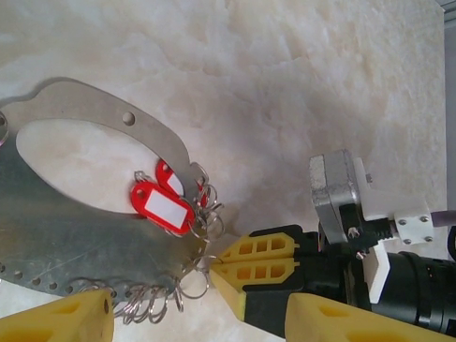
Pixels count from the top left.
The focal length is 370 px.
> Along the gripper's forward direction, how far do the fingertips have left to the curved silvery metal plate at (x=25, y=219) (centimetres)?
9.3
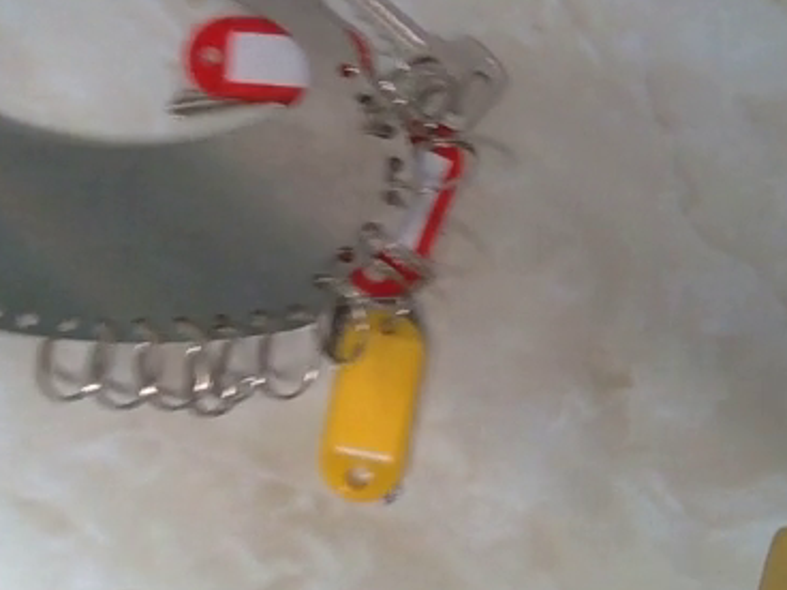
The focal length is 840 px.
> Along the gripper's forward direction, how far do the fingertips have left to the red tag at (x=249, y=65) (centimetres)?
15.6
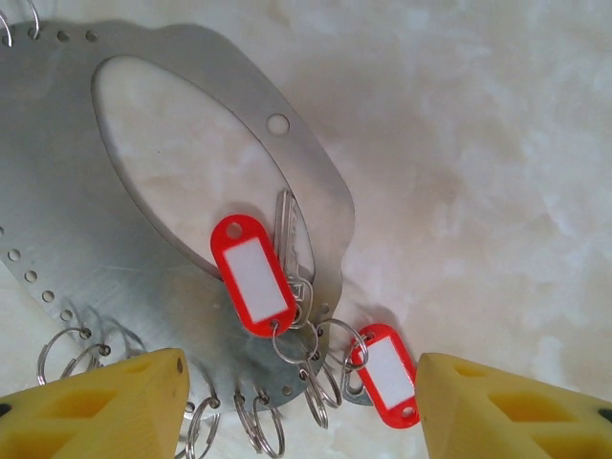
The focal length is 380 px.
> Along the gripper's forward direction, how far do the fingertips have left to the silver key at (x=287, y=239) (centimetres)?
6.4
